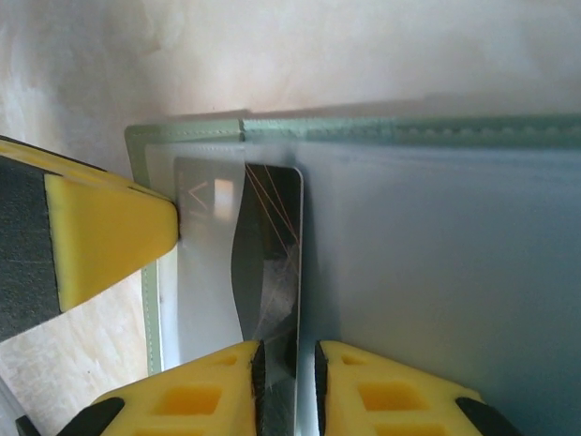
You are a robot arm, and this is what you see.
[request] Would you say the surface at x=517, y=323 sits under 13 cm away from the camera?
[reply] Yes
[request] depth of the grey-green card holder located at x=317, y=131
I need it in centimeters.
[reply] About 8.4 cm from the camera.
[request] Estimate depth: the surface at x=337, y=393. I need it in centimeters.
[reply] Looks like 6.6 cm.
